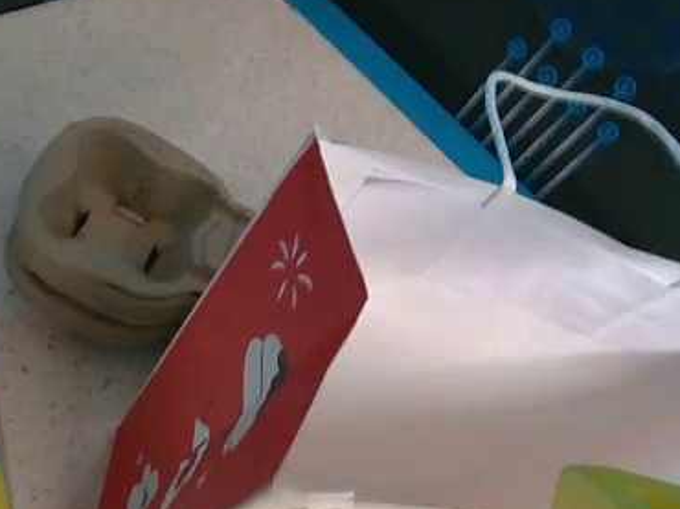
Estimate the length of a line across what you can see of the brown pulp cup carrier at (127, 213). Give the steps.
Real size ≈ 11.6 cm
Edges: (56, 320), (173, 145)
Apparent size = √((173 − 56)² + (320 − 145)²) = 211 px
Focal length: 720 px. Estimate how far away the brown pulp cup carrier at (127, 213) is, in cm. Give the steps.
Depth = focal length × real size / apparent size = 720 × 11.6 / 211 = 39.6 cm
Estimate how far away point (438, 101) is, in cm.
72.7
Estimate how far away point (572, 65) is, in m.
0.626
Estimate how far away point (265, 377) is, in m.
0.213
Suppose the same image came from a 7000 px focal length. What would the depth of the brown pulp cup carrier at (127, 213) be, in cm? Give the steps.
Depth = focal length × real size / apparent size = 7000 × 11.6 / 211 = 384.8 cm
